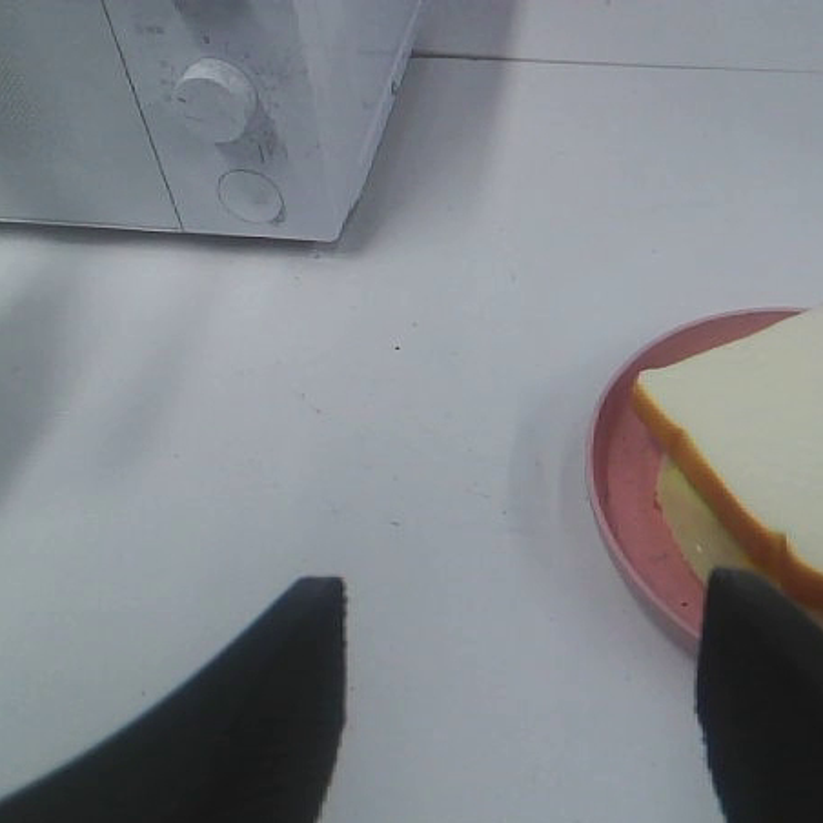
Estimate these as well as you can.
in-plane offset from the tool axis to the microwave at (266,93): Left: 4.7 inches and up: 2.1 inches.
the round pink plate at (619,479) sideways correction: Right: 2.0 inches.
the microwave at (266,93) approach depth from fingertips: 15.1 inches.
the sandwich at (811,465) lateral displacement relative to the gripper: Right: 4.7 inches.
